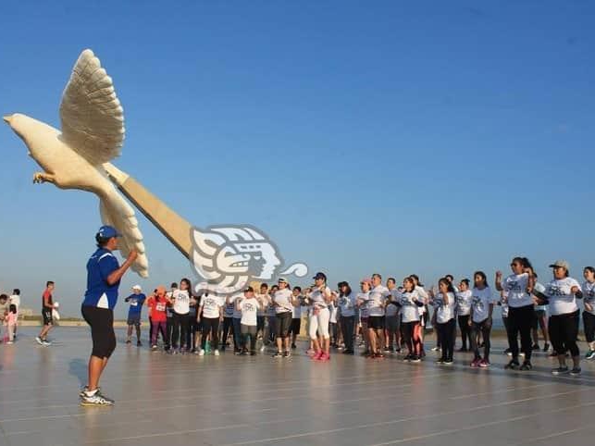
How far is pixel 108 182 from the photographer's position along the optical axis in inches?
425

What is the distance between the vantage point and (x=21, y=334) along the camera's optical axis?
61.2ft

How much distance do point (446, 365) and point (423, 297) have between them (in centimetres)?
278

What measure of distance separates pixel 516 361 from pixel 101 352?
624cm

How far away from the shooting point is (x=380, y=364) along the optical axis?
391 inches

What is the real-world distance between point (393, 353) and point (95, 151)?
7.13 m

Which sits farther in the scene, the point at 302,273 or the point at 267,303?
the point at 302,273

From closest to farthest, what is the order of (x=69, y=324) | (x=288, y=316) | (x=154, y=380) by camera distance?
(x=154, y=380) → (x=288, y=316) → (x=69, y=324)

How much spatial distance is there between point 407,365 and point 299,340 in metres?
8.27

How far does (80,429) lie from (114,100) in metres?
6.38

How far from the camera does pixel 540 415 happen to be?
4.97 metres

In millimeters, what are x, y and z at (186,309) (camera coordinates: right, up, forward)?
(-2320, -1810, 12372)

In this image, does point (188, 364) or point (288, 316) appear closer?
point (188, 364)

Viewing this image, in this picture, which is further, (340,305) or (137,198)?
(137,198)

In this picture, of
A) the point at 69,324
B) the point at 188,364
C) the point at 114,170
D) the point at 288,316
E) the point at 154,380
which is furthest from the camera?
the point at 69,324

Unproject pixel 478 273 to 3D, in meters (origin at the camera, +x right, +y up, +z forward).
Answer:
(3.18, -0.88, 10.27)

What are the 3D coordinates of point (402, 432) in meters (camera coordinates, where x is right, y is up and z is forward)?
(0.77, -1.53, 4.28)

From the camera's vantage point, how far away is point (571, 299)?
8159mm

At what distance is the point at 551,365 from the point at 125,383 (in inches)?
263

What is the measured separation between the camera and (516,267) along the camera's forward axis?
8.80 metres

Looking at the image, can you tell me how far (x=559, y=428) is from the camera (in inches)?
175

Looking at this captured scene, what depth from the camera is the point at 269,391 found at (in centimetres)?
642

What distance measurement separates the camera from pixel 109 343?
5.49 meters
